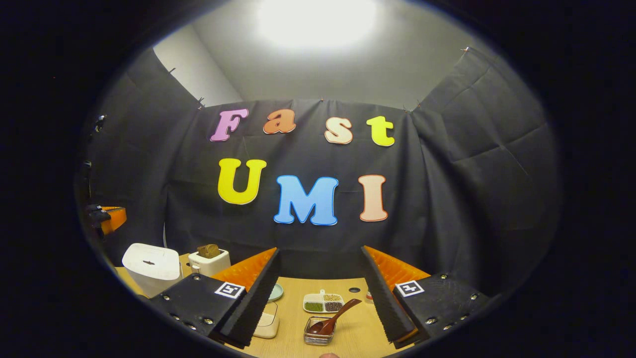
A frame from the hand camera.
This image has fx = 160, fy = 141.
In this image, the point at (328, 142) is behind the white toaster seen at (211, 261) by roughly 52.3 cm.
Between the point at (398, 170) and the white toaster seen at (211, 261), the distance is 112.7 cm.
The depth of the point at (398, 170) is 91.3 cm.
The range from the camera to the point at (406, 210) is 81.5 cm.
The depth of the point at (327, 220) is 86.1 cm.
